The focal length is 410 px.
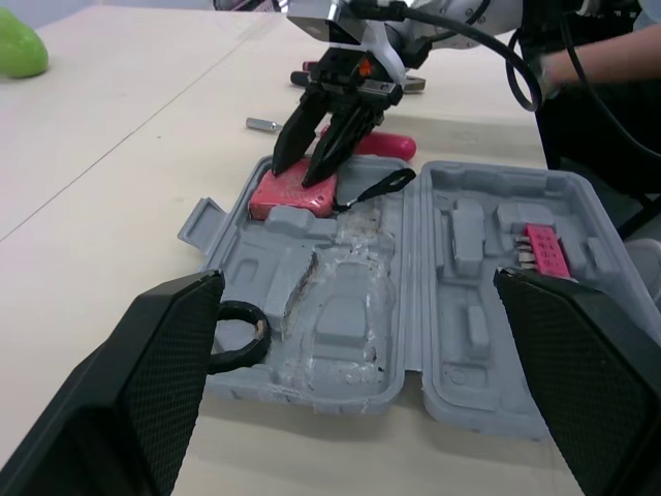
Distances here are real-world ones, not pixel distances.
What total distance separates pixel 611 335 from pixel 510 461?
5.45 inches

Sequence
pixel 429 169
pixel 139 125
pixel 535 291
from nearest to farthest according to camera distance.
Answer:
pixel 535 291
pixel 429 169
pixel 139 125

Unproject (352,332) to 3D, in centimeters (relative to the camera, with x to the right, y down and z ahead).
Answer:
(1.2, 4.4, 21.2)

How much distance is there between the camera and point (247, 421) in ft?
0.621

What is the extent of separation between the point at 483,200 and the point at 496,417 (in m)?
0.170

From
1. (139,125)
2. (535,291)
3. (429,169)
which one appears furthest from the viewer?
(139,125)

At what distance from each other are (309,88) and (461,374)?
0.228 metres

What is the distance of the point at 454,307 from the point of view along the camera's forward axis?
22.2 centimetres

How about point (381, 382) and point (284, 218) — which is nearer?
point (381, 382)

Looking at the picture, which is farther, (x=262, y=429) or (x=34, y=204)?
(x=34, y=204)

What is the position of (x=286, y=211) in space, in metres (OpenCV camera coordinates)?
(-0.029, -0.025, 0.273)

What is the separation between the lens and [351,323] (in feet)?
0.710

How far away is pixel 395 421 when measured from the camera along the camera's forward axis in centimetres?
18.6

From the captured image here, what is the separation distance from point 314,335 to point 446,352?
0.222ft

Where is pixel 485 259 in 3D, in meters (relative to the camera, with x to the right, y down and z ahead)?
(0.096, 0.007, 0.250)

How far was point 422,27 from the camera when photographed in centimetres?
31.3

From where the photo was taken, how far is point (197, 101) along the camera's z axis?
0.469 m

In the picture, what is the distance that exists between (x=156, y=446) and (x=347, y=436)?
0.436ft

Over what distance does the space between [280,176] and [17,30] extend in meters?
0.474

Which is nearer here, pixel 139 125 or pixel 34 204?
pixel 34 204

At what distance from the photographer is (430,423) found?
0.612 ft

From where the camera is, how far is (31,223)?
31.4 centimetres

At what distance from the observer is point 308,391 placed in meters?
0.188
